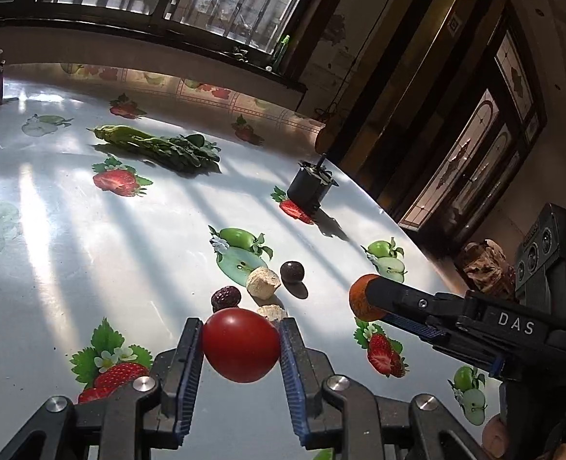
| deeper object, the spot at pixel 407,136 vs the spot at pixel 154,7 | the spot at pixel 407,136 |
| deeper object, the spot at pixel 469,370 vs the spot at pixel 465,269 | the spot at pixel 465,269 |
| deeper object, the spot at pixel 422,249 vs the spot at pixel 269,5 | the spot at pixel 422,249 |
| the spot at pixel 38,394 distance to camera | 0.113 m |
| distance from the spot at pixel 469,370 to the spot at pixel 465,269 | 3.607 m |
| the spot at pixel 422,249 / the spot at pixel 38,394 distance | 3.405 m |
